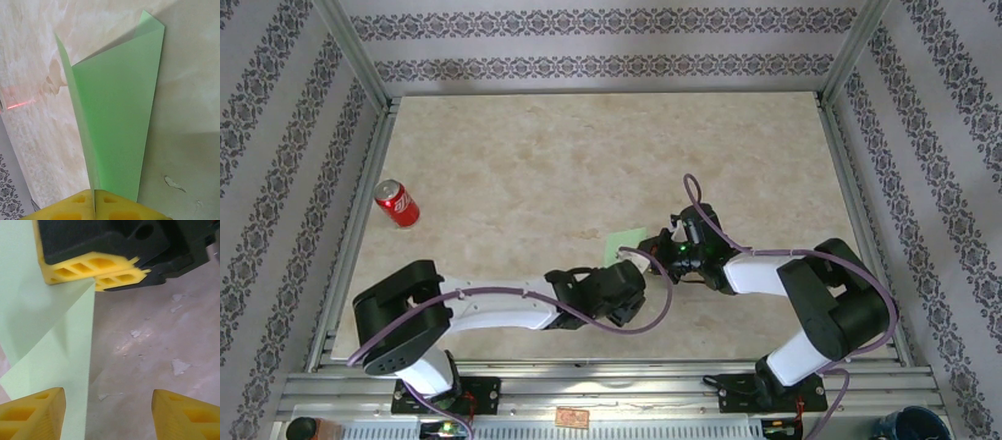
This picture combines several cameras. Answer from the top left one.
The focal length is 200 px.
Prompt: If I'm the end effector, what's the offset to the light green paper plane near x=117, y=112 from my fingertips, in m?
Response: right: 0.014 / up: 0.030 / forward: 0.033

